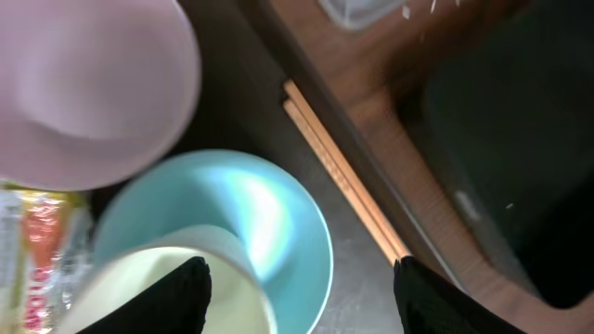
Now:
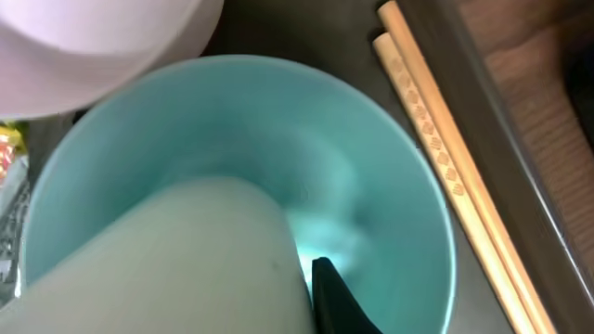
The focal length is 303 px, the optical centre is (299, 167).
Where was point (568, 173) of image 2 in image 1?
[410, 169]
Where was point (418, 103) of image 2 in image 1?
[314, 141]
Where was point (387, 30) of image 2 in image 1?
[290, 99]
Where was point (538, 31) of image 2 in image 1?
[378, 89]
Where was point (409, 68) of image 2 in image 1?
[306, 121]
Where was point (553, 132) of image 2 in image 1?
[397, 146]
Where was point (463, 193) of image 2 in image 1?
[349, 190]
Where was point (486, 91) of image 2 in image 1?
[355, 128]
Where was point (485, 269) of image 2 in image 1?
[372, 234]
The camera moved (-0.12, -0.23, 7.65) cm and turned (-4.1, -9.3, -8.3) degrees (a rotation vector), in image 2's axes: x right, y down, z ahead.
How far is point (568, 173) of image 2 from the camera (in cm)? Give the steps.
Match in image 1: (410, 169)
Lens distortion: small
Without the rotation = (410, 169) rotated by (4.1, 9.3, 8.3) degrees = (470, 168)
Parallax in x = 470 - 568 = -98 px
Pixels from centre = 470 - 299 = 171 px
Depth = (focal length · move right - pixels from centre · move ahead) / parallax = (303 · (-0.12) - 171 · 7.65) / (-98) = (-36.36 - 1308.15) / (-98) = -1344.51 / (-98) = 13.7 cm
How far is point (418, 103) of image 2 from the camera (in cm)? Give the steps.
Match in image 1: (314, 141)
Lens distortion: small
Without the rotation = (314, 141) rotated by (4.1, 9.3, 8.3) degrees = (370, 124)
Parallax in x = 370 - 418 = -48 px
Pixels from centre = 370 - 299 = 71 px
Depth = (focal length · move right - pixels from centre · move ahead) / parallax = (303 · (-0.12) - 71 · 7.65) / (-48) = (-36.36 - 543.15) / (-48) = -579.51 / (-48) = 12.1 cm
